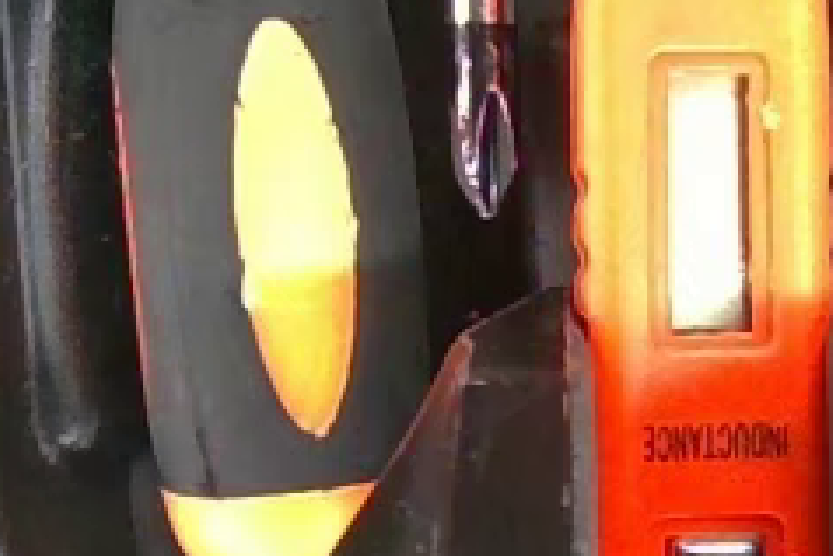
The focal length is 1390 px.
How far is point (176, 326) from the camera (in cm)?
10.7
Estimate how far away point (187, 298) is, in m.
0.11
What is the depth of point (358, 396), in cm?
10.6
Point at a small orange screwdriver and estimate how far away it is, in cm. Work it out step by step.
Position in the image: (698, 120)
Opposite edges: (575, 156), (830, 150)
Size in pixels = sqrt((830 - 575)^2 + (156 - 150)^2) = 255 px
Real size ≈ 1.7 cm
Distance from the camera = focal length * real size / size in pixels = 1390 * 1.7 / 255 = 9.3 cm
